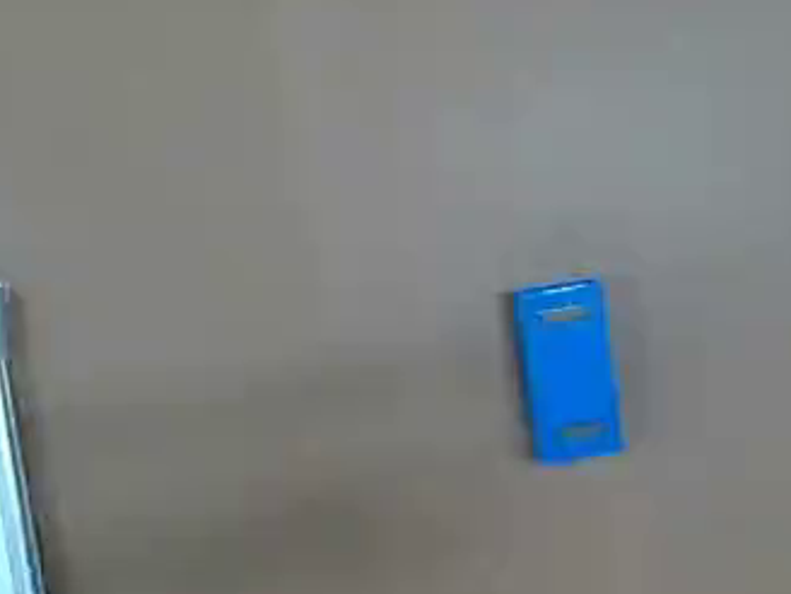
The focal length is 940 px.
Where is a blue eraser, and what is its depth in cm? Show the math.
Location: (572, 370)
Opposite edges: (556, 280), (578, 460)
Size in pixels = √((578 - 556)² + (460 - 280)²) = 181 px
True size ≈ 11.2 cm
Distance = focal length · true size / size in pixels = 940 · 11.2 / 181 = 58.2 cm
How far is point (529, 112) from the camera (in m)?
0.58
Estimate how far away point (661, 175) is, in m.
0.58
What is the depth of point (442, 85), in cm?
57.7
